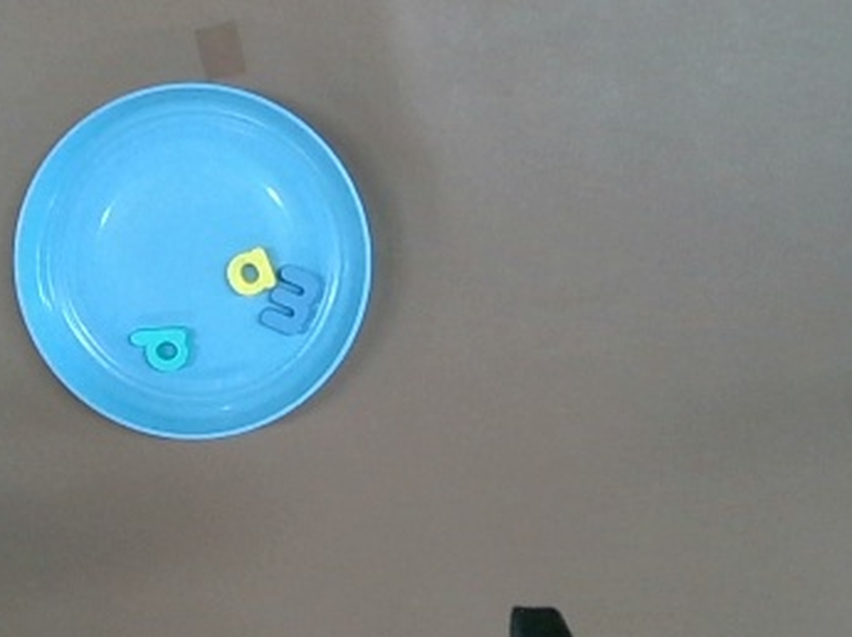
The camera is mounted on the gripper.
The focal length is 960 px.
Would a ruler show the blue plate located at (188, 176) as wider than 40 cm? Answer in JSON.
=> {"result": false}
